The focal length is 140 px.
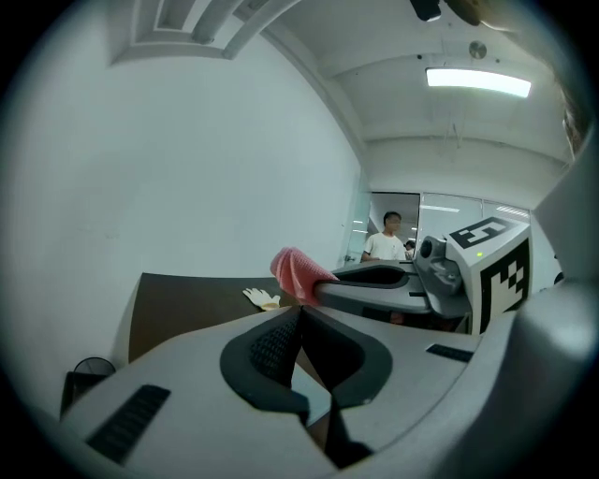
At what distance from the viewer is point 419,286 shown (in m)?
0.09

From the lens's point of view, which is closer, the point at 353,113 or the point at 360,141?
the point at 353,113

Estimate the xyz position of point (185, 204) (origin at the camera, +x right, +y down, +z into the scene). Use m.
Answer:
(-0.536, -0.157, 0.545)

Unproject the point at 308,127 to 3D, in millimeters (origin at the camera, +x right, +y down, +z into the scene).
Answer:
(71, -1041, 1134)

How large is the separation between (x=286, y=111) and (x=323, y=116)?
667mm

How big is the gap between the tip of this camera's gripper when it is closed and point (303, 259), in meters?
0.04

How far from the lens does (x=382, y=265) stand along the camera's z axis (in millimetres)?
144

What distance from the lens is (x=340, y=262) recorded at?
77.86 inches

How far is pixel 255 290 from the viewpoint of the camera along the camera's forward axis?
664mm

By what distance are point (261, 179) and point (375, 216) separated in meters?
3.28

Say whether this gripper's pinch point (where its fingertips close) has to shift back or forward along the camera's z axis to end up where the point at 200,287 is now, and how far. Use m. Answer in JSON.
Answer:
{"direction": "forward", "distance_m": 0.413}

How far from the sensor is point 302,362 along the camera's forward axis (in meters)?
0.29

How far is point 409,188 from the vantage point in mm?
2333

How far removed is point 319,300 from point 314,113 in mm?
1711

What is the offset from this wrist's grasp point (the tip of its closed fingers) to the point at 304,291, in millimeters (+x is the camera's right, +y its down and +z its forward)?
(-4, 1, 28)

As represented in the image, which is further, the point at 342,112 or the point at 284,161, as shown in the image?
the point at 342,112

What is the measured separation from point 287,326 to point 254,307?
51.3 cm

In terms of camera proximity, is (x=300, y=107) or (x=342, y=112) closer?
(x=300, y=107)

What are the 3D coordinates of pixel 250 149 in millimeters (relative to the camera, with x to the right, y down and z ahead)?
(-307, -541, 752)

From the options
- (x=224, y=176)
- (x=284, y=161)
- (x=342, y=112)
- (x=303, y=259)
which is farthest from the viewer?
(x=342, y=112)

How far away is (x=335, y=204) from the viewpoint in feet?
5.51

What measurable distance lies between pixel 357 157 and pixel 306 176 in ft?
5.24

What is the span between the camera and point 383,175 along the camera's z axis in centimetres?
261.4

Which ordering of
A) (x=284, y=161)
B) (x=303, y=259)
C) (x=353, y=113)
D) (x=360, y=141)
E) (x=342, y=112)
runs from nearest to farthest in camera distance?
1. (x=303, y=259)
2. (x=284, y=161)
3. (x=342, y=112)
4. (x=353, y=113)
5. (x=360, y=141)

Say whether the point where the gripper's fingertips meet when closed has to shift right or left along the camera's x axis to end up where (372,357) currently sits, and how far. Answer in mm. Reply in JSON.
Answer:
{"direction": "right", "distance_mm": 23}

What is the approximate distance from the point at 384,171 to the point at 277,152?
8.867 ft

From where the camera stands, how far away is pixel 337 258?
1.89 m
